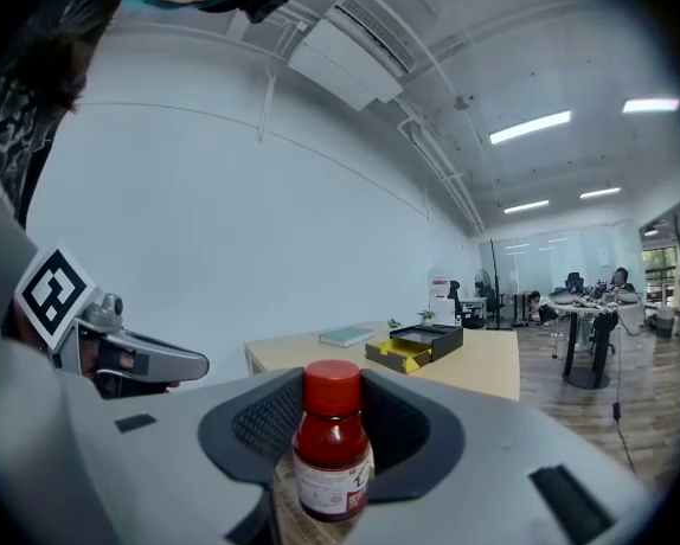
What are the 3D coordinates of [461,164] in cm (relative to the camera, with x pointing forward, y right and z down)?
(343.0, 289.0, -256.7)

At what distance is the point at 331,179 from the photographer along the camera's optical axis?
1.441 m

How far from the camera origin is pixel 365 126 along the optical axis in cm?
200.0

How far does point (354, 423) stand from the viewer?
85 millimetres

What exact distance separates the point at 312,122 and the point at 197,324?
1863 mm

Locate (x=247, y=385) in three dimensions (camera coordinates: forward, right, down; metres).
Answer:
(0.070, -0.044, 0.054)

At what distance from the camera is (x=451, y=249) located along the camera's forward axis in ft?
11.852

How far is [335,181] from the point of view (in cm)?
147.6

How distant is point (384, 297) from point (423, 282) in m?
0.991

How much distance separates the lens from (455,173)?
96.93 inches

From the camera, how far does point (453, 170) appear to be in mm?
2395

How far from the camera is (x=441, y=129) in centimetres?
254.7

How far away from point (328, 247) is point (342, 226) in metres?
0.251

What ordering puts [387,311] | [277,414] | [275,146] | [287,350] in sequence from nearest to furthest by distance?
[277,414] < [287,350] < [275,146] < [387,311]

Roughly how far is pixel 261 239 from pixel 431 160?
2.613m

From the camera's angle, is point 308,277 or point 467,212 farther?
point 467,212

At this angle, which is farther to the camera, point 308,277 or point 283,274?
point 308,277
